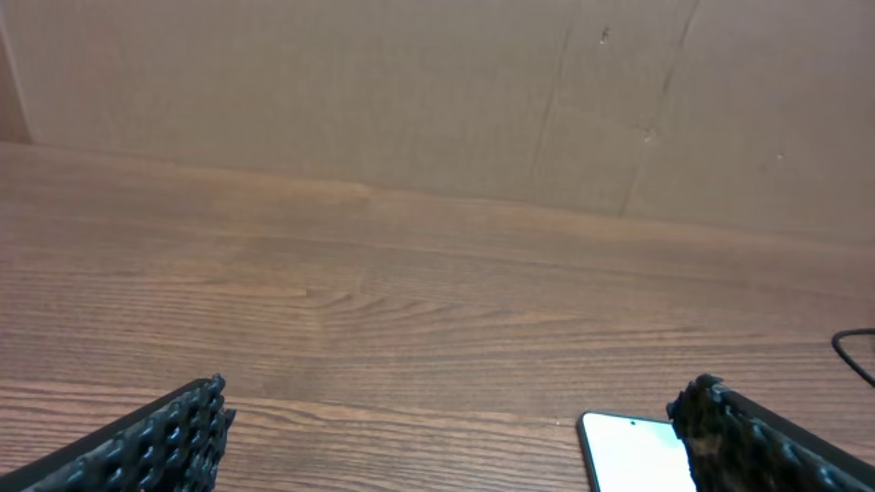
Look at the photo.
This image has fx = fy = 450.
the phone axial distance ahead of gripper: 13.4 centimeters
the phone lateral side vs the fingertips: Right
